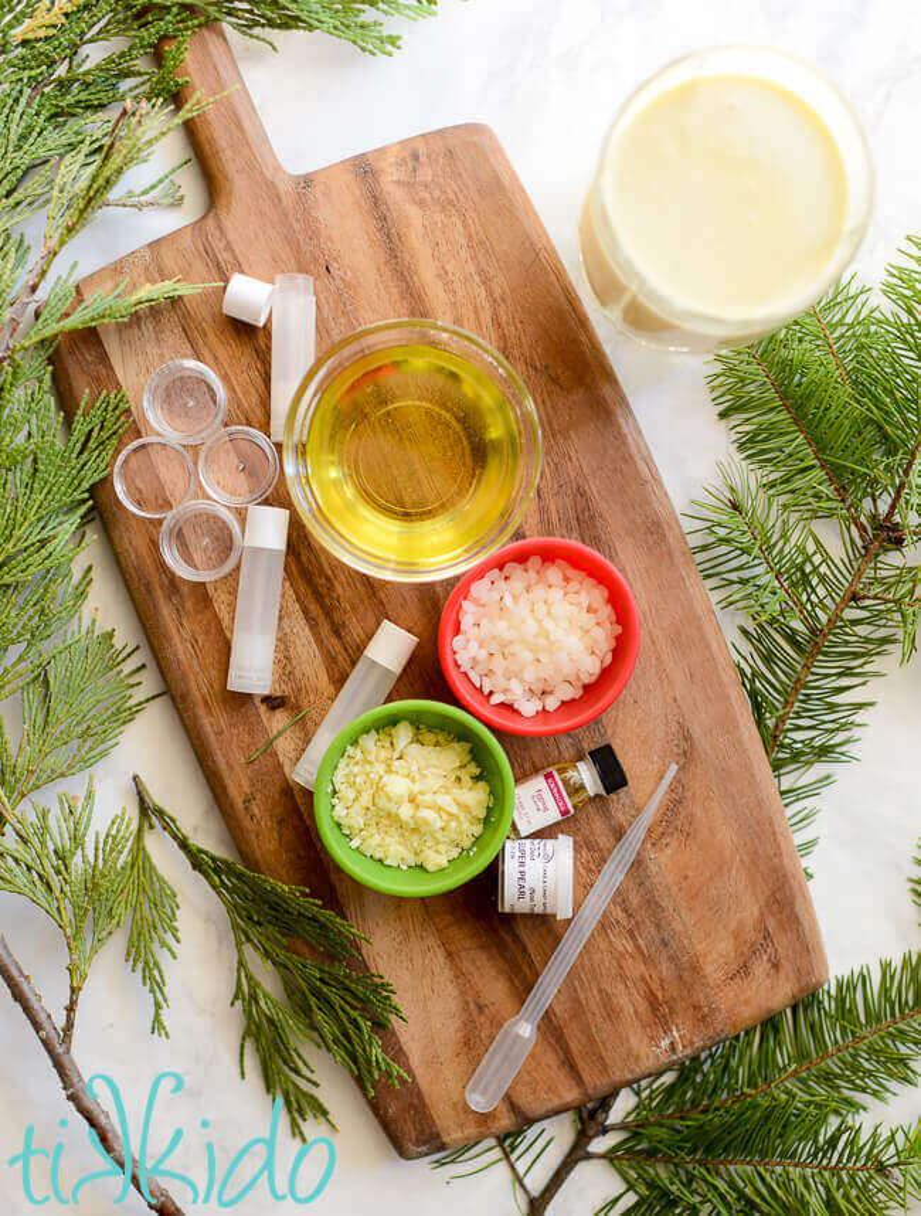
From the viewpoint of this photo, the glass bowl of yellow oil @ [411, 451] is 52.6 centimetres away.
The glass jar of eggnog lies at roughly 49.0 centimetres from the camera.
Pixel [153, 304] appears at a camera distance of 52.4 centimetres.
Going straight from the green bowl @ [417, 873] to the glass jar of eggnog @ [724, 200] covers 26.1 centimetres.
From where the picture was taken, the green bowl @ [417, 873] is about 50.5 centimetres away.
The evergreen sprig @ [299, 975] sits 51.8 centimetres from the camera.
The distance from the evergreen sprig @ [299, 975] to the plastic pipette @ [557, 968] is 9.5 centimetres.
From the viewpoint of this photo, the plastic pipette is 52.1 centimetres away.
